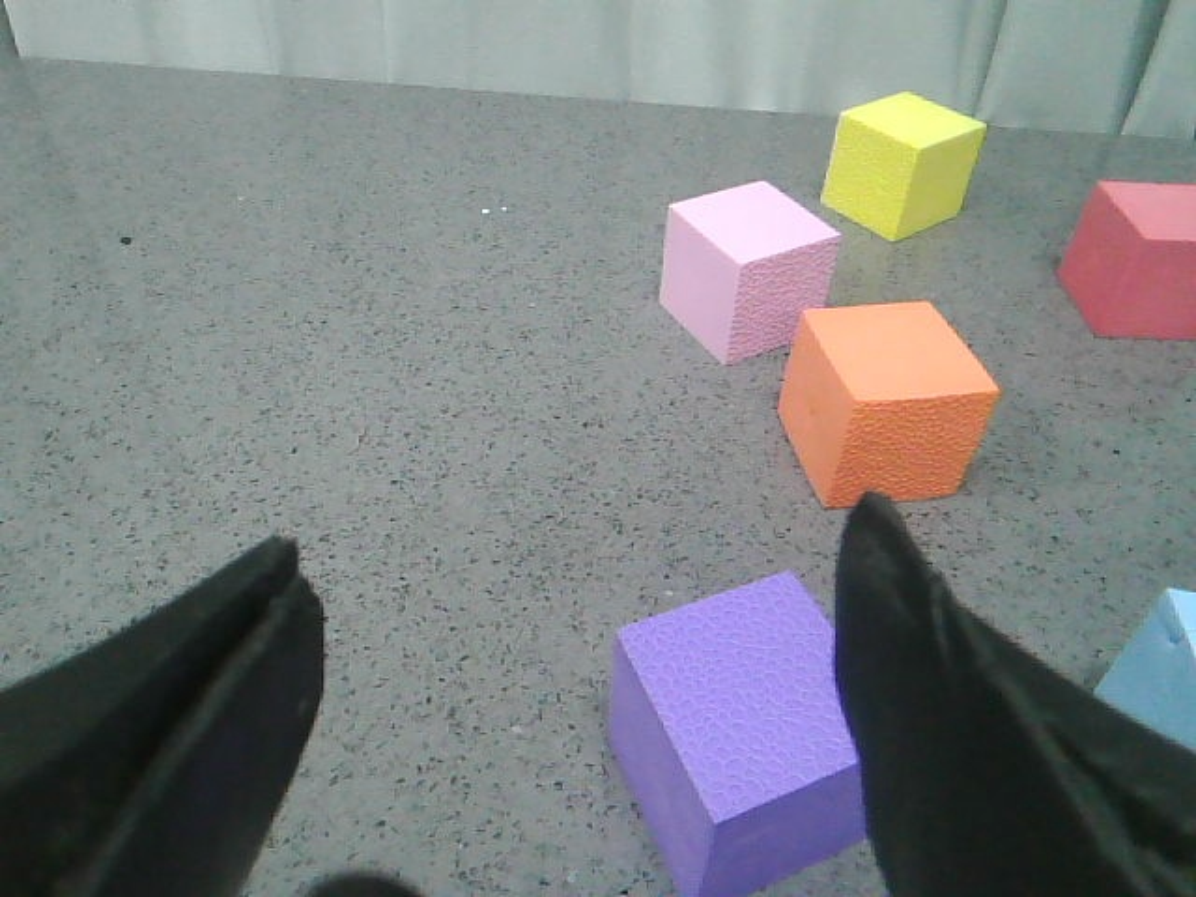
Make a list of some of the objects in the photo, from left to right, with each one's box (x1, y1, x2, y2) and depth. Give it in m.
purple cube: [609, 572, 865, 897], 0.240 m
pink cube: [660, 181, 839, 364], 0.419 m
orange cube: [779, 301, 1000, 506], 0.347 m
yellow cube: [822, 92, 987, 241], 0.529 m
pink cube: [1058, 181, 1196, 340], 0.463 m

